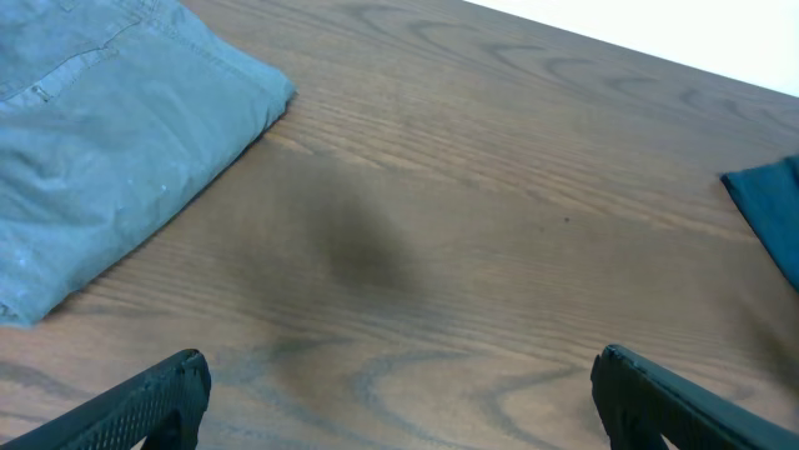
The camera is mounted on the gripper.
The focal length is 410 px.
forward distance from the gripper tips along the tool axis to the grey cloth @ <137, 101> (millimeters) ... 282
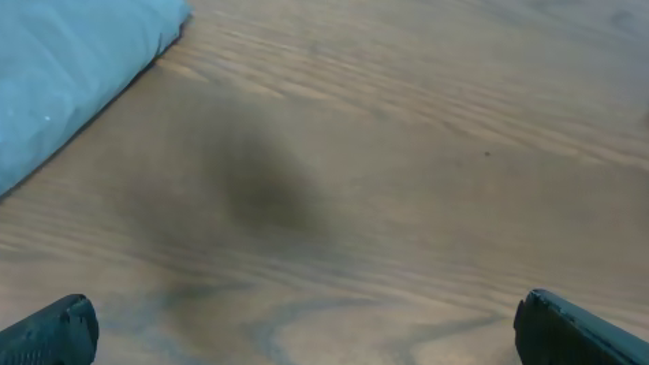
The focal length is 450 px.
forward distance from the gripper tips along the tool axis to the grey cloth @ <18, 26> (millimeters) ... 281
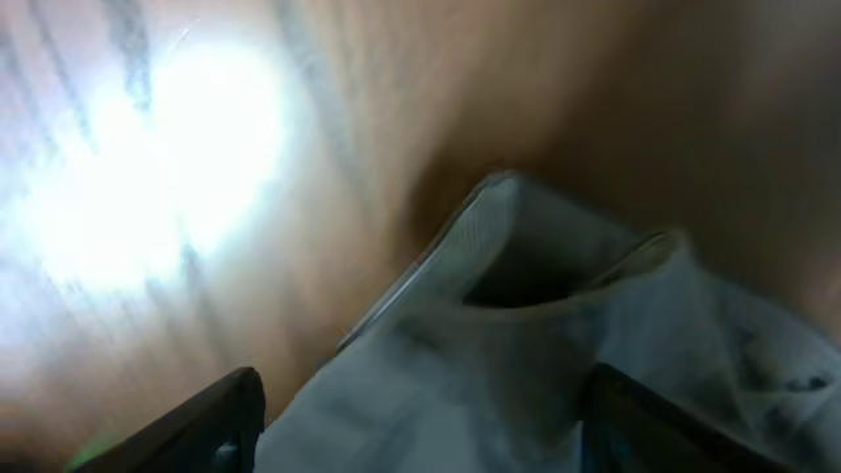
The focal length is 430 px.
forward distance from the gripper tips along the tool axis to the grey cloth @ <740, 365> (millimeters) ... 55
